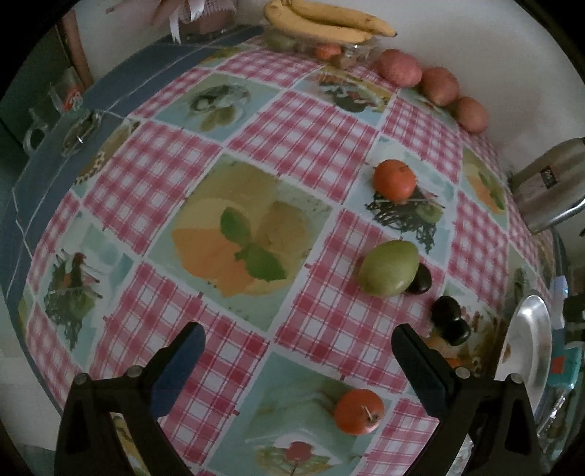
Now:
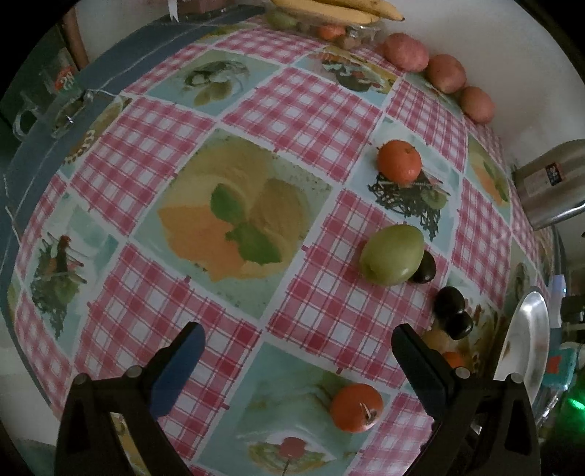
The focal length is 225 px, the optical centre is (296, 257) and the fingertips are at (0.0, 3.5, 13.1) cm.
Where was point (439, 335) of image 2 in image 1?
[437, 341]
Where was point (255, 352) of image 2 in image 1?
[263, 362]
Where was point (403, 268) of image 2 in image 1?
[399, 280]
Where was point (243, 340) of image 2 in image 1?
[253, 350]
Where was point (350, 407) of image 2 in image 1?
[353, 410]
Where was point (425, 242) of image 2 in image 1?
[421, 255]
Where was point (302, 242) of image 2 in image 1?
[305, 260]
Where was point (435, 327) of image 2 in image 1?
[433, 334]
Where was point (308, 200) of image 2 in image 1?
[310, 221]
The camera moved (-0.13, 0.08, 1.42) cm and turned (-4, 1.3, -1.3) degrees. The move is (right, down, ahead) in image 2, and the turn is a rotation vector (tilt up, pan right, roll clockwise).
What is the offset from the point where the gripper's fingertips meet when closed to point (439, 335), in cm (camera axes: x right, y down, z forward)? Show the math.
Same point in image 1: (437, 341)
Lens distortion: noticeable, but triangulation still works here
Corrected for the turn = (437, 341) rotated by (4, -1.3, 1.3) degrees = (425, 326)
Parallax in x = 425 - 439 = -14 px
Pixels from centre = 425 - 296 = 129 px
Depth = (focal length × move right - pixels from centre × move ahead) / parallax = (225 × (-0.13) - 129 × 1.42) / (-14) = (-29.25 - 183.18) / (-14) = -212.43 / (-14) = 15.2 cm
Right of the camera ≈ 11.9 cm
Down from the camera ≈ 6.5 cm
Offset = (right, down, depth) - fingertips = (11.9, 6.5, 15.2) - (0.0, 3.5, 13.1) = (11.9, 3.0, 2.1) cm
Between the fingers? no
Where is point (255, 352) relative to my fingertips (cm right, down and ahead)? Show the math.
Same point in image 1: (263, 362)
Lens distortion: small
Corrected for the turn = (263, 362) rotated by (4, -1.3, 1.3) degrees = (257, 343)
Parallax in y = 343 - 352 = -9 px, too small to triangulate
Depth ≈ 13.6 cm
Right of the camera ≈ -2.7 cm
Down from the camera ≈ 6.2 cm
Offset = (right, down, depth) - fingertips = (-2.7, 6.2, 13.6) - (0.0, 3.5, 13.1) = (-2.7, 2.7, 0.5) cm
Between the fingers? no
